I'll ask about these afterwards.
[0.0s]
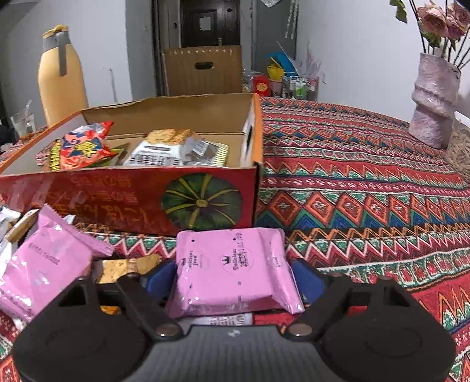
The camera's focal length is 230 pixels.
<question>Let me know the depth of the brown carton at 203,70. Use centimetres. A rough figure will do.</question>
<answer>100</answer>
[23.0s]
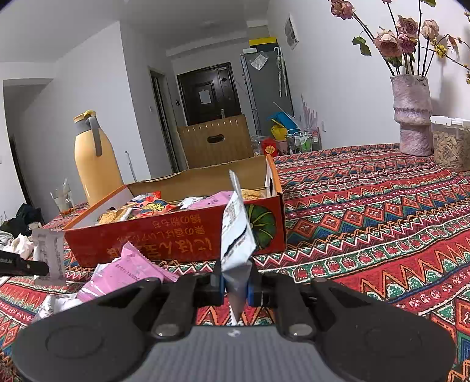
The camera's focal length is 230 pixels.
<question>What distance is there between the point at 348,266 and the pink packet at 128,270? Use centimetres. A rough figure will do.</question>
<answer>22</answer>
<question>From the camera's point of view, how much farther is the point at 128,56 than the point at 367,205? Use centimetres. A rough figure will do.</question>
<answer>209</answer>
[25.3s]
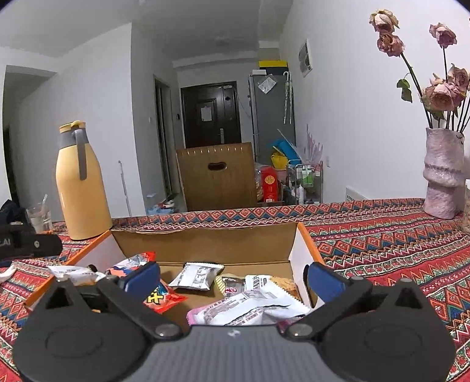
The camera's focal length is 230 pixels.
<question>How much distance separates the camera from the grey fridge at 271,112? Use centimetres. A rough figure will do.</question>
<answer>283</answer>
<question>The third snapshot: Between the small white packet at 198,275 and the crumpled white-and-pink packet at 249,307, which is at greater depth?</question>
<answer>small white packet</answer>
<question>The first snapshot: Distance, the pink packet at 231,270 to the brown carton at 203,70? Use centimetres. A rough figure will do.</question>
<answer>109</answer>
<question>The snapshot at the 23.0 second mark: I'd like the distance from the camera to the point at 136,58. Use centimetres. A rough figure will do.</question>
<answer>265</answer>
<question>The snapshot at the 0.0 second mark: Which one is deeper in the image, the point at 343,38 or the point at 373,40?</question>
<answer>point at 343,38</answer>
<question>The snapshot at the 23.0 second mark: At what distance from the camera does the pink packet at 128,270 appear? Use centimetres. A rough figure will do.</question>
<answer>20</answer>
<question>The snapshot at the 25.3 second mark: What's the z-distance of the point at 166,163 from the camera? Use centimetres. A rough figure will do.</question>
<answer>364</answer>
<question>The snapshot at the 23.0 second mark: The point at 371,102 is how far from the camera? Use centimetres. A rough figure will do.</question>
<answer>93</answer>
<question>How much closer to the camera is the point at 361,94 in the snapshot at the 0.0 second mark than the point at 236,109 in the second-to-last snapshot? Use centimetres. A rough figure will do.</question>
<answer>362</answer>
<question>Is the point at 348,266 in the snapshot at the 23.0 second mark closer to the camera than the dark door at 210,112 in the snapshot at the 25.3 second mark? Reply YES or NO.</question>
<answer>YES</answer>
